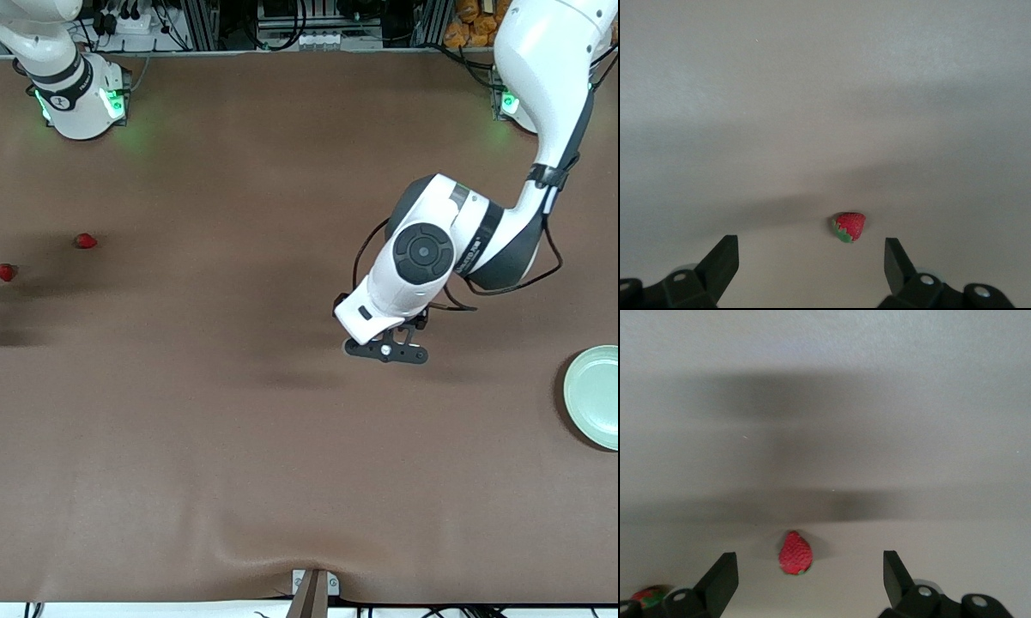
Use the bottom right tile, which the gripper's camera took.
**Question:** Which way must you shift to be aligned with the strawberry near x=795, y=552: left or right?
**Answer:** Left.

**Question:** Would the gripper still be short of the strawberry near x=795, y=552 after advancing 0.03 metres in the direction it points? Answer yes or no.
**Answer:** Yes.

